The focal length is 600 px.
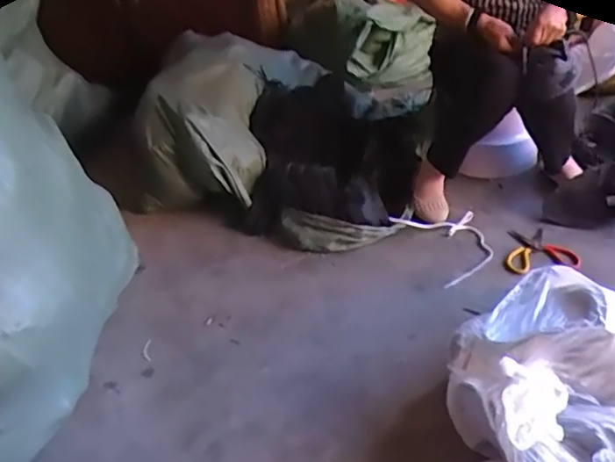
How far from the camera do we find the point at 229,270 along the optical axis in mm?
1364

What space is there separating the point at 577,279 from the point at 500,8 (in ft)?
2.465

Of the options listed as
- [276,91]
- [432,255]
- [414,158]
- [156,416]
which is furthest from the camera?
[276,91]

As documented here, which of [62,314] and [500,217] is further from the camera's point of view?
[500,217]

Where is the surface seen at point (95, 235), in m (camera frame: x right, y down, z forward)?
(-0.392, 0.009, 1.099)

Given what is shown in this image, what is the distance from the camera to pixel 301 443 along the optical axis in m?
1.071

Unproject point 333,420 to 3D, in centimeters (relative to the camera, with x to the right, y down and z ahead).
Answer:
(4.8, 34.8, 109.5)

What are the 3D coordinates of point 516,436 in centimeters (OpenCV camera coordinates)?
(29.0, 28.5, 82.5)

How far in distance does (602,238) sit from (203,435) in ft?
3.388

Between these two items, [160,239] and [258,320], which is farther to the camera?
[160,239]

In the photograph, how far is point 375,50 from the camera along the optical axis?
208.5 cm

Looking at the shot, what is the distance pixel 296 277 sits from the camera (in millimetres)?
1368

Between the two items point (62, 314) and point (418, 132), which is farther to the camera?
point (418, 132)

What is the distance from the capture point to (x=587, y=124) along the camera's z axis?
5.709 feet

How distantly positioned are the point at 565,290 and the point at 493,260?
1.258 ft

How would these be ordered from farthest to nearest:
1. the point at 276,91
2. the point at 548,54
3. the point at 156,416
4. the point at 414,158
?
the point at 276,91 → the point at 414,158 → the point at 548,54 → the point at 156,416

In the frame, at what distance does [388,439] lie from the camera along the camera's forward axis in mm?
1030

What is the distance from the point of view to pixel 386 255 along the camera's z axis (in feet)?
4.831

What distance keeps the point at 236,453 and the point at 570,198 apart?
99.2 cm

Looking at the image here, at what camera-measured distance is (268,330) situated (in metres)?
1.273

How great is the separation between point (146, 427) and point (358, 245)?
0.636 metres

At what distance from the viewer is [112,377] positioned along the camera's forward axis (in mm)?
1197

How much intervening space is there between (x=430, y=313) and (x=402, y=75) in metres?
1.230
